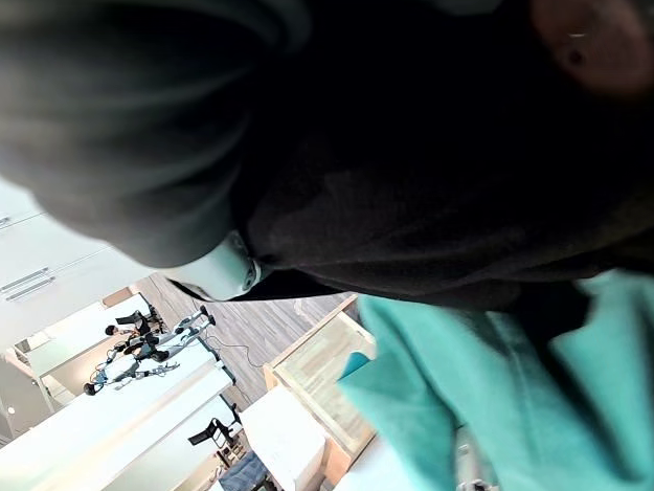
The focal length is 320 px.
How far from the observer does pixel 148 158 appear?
61 millimetres

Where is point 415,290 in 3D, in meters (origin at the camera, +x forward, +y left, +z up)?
(0.084, -0.023, -0.012)

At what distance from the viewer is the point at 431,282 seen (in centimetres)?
8.1

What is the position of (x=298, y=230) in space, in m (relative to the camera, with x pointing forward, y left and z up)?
(0.082, 0.007, 0.004)

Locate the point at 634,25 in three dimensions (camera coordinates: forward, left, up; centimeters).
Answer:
(8.3, -7.9, 5.7)

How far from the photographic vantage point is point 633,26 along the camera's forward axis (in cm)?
8.2

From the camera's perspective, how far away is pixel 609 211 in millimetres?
80

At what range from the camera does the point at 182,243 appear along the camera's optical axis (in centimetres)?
8.2

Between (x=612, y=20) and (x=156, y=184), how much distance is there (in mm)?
108

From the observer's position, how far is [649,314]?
96mm

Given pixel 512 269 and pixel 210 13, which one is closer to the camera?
pixel 210 13

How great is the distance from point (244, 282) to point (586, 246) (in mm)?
97

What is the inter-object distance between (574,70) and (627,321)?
0.075 metres

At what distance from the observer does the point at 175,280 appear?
103 mm

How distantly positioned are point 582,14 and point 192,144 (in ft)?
0.287

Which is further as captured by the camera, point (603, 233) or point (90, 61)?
point (603, 233)

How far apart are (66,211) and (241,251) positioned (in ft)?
0.139

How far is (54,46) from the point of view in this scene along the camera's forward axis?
0.045m

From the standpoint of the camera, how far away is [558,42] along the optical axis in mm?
75

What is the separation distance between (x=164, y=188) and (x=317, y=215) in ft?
0.116

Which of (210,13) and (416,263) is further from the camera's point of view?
(416,263)
